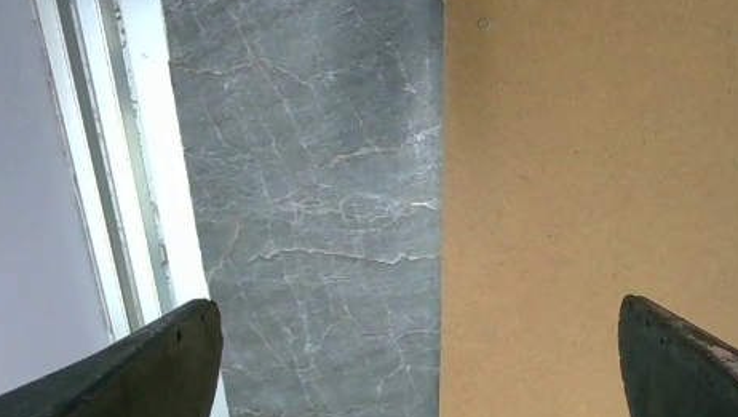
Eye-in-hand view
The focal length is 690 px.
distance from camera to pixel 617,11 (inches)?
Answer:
~8.2in
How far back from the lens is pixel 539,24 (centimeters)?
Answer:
~21.4cm
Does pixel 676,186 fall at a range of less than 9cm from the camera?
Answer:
no
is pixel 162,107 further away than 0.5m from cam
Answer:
no
